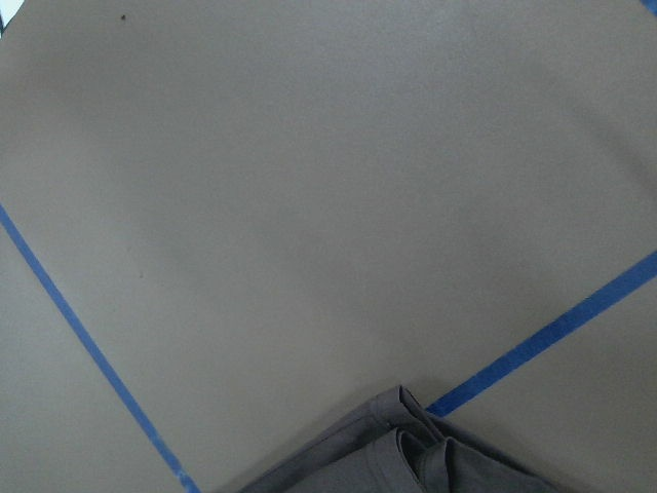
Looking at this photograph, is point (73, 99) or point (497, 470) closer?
point (497, 470)

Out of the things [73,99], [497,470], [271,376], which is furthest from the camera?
[73,99]

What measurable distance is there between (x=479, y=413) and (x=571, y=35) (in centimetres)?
20.2

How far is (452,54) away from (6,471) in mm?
473

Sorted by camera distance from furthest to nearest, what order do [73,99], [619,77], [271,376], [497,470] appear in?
[73,99] → [271,376] → [497,470] → [619,77]

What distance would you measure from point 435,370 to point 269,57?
0.210 metres

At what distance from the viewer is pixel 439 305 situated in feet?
0.873

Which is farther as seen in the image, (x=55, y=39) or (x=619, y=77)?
(x=55, y=39)

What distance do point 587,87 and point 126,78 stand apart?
283 millimetres

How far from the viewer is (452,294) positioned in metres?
0.263

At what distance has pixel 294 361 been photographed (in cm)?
29.9

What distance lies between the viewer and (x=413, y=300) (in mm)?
271

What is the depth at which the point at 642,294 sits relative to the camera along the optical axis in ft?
0.762

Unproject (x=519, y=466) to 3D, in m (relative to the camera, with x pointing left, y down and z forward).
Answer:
(-0.104, 0.121, 0.259)

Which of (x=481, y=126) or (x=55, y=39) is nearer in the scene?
(x=481, y=126)

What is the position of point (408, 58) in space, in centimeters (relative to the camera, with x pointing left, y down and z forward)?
(-4.3, -10.3, 26.1)

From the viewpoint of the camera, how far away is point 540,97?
24.0 centimetres

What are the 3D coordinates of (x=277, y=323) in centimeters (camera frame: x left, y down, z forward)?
(3.3, 4.9, 30.1)

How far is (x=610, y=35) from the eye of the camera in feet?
0.748

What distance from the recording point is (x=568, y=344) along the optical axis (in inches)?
9.66

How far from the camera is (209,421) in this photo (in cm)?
32.5

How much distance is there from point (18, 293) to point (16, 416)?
105 mm

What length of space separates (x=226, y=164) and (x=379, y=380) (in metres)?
0.164
